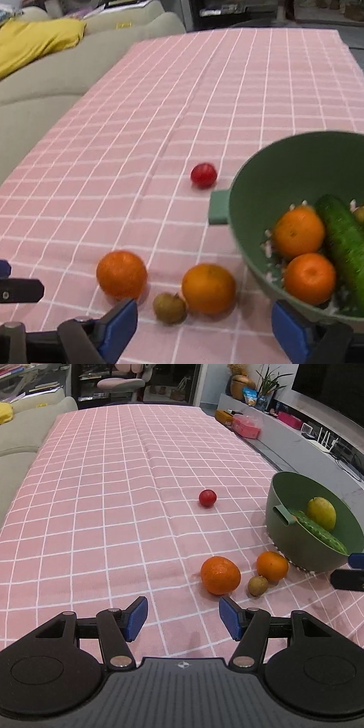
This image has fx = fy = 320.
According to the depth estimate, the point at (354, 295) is 0.197 m from the camera.
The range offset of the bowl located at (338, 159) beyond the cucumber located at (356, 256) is 0.076 m.
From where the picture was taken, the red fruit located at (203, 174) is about 0.370 m away.
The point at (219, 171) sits 0.399 m from the camera.
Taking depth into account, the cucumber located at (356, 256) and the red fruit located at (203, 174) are 0.199 m apart.
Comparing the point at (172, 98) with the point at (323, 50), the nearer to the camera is the point at (172, 98).
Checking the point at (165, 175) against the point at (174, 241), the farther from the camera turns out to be the point at (165, 175).
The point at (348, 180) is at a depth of 0.296 m.
